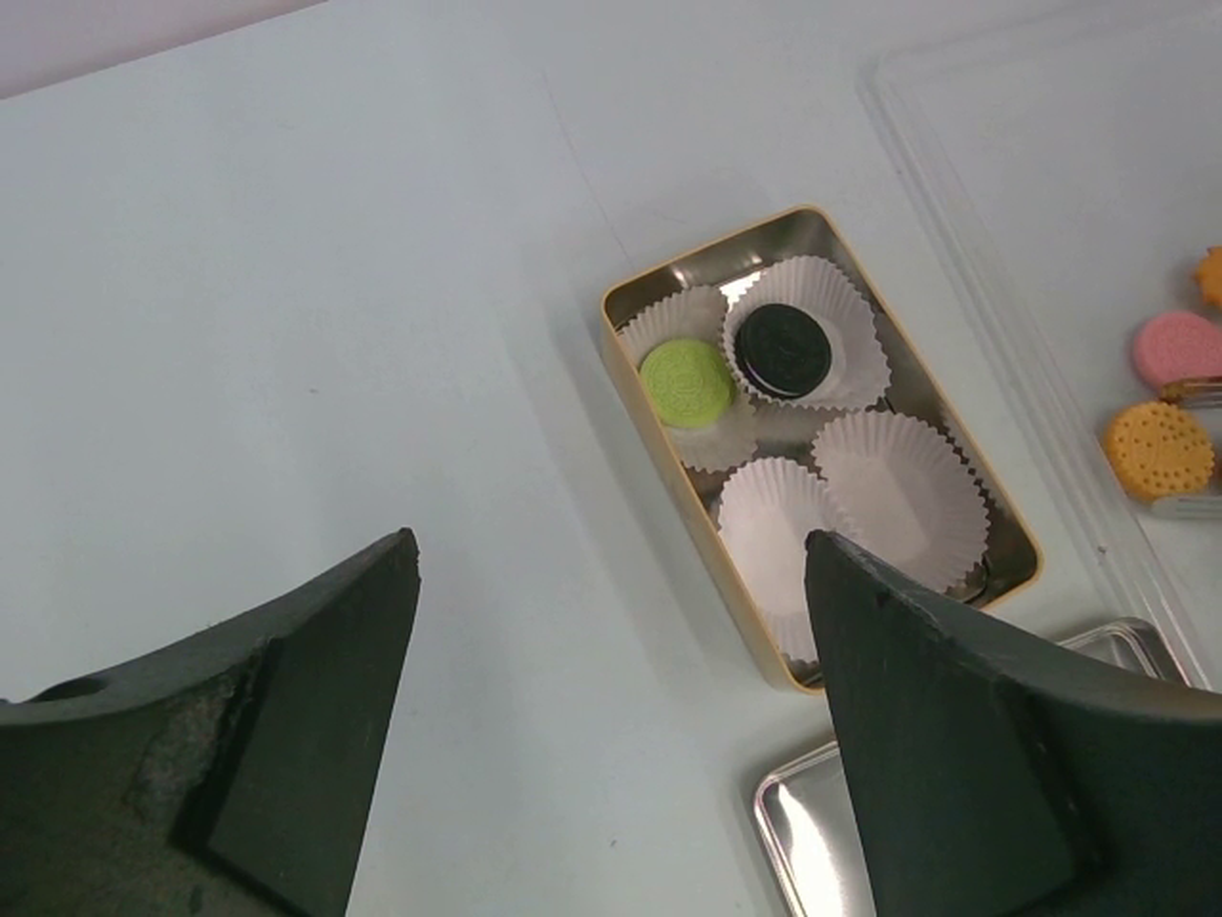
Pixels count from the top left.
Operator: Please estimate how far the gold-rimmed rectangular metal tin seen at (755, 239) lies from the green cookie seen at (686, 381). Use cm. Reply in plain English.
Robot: The 3D distance between the gold-rimmed rectangular metal tin seen at (755, 239) and the green cookie seen at (686, 381) comes to 7.3 cm.
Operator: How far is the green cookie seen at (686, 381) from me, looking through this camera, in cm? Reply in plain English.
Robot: The distance between the lens and the green cookie seen at (686, 381) is 35.4 cm.
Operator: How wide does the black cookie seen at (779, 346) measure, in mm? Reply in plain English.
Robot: For the black cookie seen at (779, 346), the width is 46 mm.
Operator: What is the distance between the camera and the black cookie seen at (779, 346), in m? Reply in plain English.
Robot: The z-distance from the camera to the black cookie seen at (779, 346) is 0.348 m.
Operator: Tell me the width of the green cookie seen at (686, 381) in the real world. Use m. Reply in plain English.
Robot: Measured across, the green cookie seen at (686, 381) comes to 0.039 m.
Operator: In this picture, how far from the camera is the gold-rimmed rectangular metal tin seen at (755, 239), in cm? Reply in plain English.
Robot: The gold-rimmed rectangular metal tin seen at (755, 239) has a depth from the camera of 34.8 cm.
